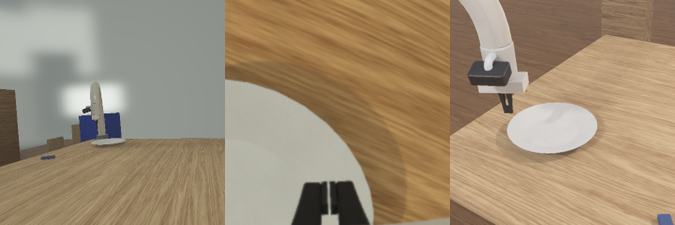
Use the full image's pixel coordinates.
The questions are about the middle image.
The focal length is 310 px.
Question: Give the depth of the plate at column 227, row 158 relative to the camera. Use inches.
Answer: Looks like 7.9in.

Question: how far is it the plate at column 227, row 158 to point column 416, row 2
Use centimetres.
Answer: Approximately 16.5cm.

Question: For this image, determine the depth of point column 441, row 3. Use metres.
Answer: Depth: 0.184m.

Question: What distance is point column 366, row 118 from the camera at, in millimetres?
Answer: About 201mm.

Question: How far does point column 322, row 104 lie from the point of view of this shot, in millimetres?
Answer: Somewhere near 198mm.

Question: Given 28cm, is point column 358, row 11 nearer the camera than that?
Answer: Yes.

